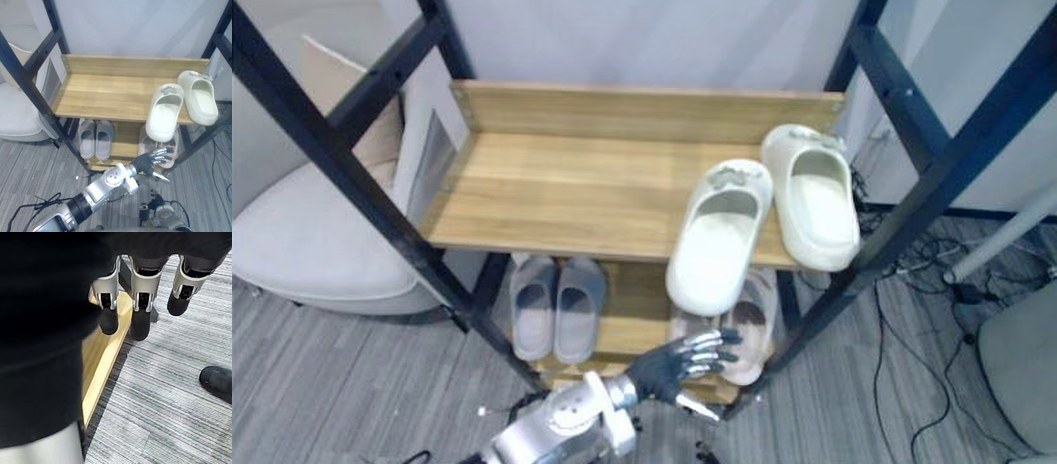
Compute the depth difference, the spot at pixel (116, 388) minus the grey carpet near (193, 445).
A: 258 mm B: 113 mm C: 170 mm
B
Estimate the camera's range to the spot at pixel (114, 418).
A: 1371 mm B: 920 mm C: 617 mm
C
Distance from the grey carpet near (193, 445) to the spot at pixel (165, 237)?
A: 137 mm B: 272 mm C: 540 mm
C
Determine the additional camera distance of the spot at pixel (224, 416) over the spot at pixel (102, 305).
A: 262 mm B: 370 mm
B
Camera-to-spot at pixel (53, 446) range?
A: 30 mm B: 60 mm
B
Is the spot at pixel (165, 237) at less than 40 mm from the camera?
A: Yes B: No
B
